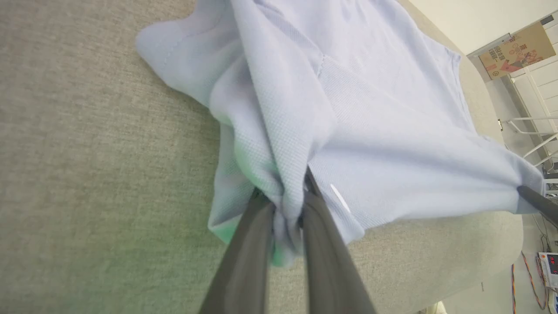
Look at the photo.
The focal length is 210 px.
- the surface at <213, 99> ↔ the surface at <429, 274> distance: 26.9 cm
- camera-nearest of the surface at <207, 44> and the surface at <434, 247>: the surface at <207, 44>
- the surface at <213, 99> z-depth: 9.3 cm
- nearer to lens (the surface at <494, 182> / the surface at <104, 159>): the surface at <104, 159>
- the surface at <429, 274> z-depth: 21.4 cm
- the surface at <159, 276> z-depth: 10.2 cm
